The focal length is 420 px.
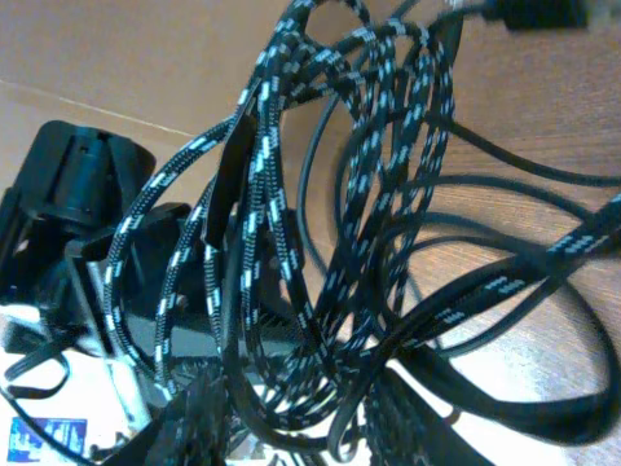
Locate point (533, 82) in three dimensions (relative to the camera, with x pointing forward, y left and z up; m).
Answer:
(0.301, -0.160, 0.108)

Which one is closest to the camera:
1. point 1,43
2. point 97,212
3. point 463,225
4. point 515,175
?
point 97,212

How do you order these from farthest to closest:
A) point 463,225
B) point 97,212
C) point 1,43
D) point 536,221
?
1. point 1,43
2. point 463,225
3. point 536,221
4. point 97,212

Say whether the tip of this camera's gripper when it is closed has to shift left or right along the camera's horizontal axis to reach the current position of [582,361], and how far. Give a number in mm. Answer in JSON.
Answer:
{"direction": "right", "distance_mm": 153}

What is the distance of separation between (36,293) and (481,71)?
35.7 centimetres

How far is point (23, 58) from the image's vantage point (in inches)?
23.78

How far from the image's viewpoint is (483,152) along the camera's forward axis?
0.331 m

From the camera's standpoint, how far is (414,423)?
0.219ft

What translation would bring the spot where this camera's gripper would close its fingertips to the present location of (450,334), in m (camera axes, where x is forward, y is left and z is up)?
(0.230, -0.110, -0.044)

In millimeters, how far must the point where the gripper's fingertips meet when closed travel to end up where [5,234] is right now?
205

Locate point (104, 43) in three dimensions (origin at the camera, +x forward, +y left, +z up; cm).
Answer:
(63.8, 31.9, 29.3)

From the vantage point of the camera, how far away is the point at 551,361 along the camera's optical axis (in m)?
0.250

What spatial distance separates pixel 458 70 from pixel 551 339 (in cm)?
24.3

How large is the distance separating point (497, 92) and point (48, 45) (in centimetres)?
62.9

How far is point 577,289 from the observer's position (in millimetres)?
245

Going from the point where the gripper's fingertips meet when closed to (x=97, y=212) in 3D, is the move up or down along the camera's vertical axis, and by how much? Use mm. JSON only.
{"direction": "up", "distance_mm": 46}

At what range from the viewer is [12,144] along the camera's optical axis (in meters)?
0.618

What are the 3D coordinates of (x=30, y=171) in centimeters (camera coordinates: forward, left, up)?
(23.5, 16.0, 3.5)

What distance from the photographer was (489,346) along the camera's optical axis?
0.956 feet

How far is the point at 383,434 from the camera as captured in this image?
8.2 cm

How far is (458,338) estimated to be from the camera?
0.316 m

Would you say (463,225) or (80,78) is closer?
(463,225)

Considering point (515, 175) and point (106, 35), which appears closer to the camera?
point (515, 175)

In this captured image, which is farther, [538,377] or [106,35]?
[106,35]

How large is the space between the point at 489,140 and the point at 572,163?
7.5cm

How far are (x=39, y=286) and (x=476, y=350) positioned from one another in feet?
0.918

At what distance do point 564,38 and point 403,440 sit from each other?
31.4 centimetres
